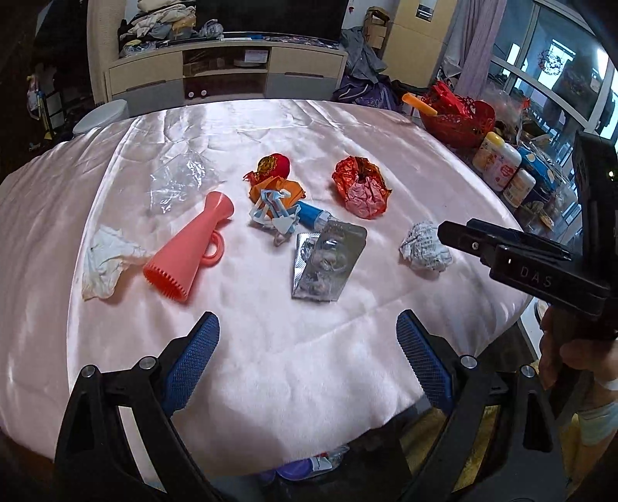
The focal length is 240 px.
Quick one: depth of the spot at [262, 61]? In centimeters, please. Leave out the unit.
105.5
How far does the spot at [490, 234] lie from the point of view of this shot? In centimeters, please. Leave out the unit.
12.5
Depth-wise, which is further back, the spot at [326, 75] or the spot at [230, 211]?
spot at [326, 75]
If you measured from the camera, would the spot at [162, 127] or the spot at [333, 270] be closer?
spot at [333, 270]
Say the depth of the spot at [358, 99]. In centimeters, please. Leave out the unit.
131.3
